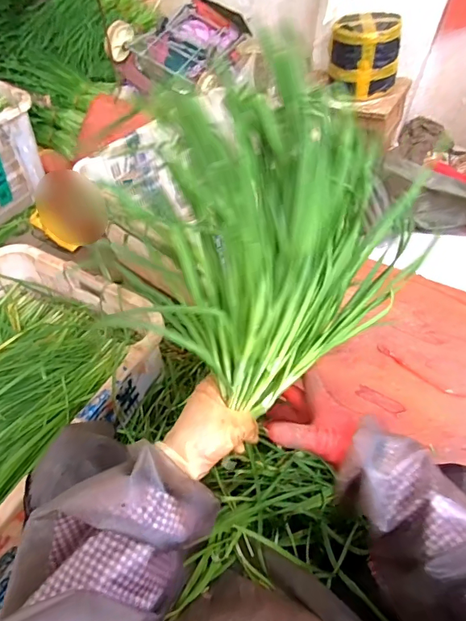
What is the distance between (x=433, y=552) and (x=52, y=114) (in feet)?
6.25

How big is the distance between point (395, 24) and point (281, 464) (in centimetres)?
140.4

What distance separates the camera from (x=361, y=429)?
40.0 cm

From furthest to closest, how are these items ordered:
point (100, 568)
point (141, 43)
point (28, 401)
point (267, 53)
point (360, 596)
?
point (267, 53)
point (141, 43)
point (28, 401)
point (360, 596)
point (100, 568)

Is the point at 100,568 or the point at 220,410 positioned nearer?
the point at 100,568

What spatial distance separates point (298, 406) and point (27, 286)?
0.78 meters

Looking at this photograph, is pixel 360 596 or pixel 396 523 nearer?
pixel 396 523

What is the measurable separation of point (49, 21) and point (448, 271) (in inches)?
74.30

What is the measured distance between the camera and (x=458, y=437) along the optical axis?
0.67 m

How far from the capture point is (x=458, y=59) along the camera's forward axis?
65.26 inches

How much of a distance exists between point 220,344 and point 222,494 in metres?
0.31

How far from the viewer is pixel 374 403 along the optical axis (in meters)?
0.70

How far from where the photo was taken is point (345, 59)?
143.9 cm

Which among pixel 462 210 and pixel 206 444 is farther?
pixel 462 210

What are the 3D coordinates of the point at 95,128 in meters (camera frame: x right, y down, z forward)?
(-0.547, -0.726, 1.695)

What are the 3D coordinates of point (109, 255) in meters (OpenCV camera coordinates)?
(-0.406, -0.183, 1.403)

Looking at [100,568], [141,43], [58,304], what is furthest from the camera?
[141,43]

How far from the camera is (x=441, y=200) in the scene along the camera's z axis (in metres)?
1.39

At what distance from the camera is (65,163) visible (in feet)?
5.43

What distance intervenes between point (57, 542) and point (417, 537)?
0.32 m

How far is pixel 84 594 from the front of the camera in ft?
1.07

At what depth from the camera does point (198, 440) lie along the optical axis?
0.40 meters

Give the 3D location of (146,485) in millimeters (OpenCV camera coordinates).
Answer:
(-74, 149, 361)
